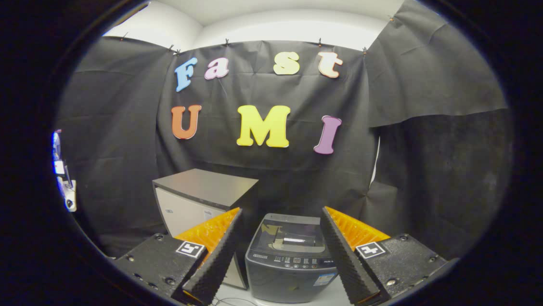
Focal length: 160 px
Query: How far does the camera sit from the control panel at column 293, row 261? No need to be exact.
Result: About 42 cm
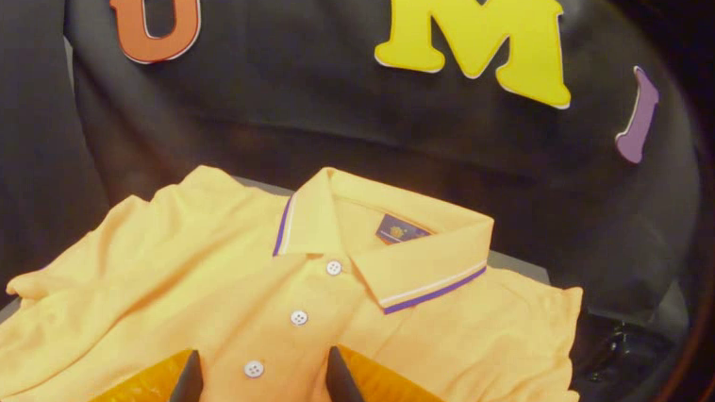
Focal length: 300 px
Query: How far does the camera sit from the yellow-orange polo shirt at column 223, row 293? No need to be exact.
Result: About 15 cm
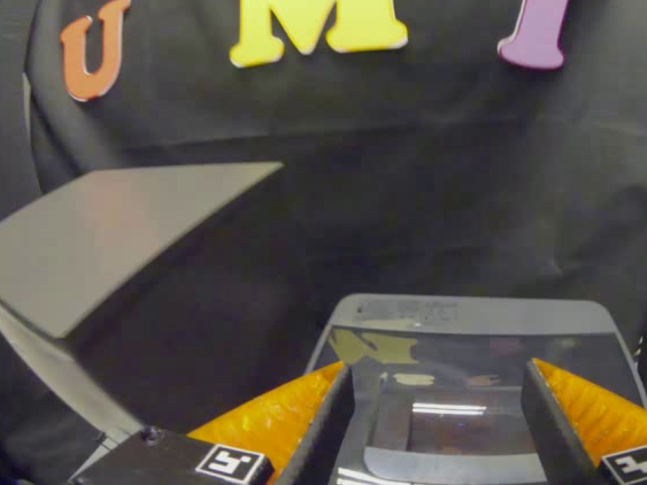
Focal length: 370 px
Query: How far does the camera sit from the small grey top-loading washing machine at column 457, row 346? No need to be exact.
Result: About 40 cm
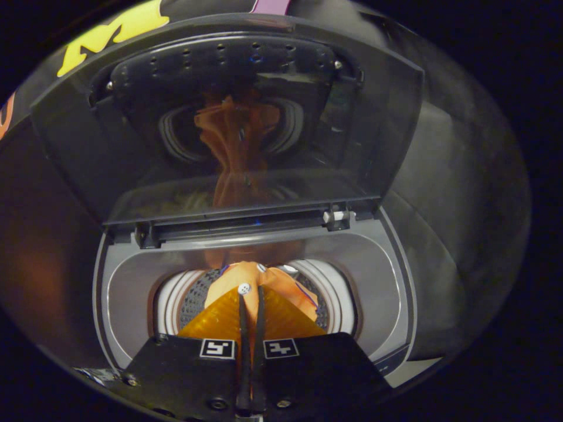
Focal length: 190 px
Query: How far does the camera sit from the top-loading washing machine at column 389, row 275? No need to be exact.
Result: About 17 cm
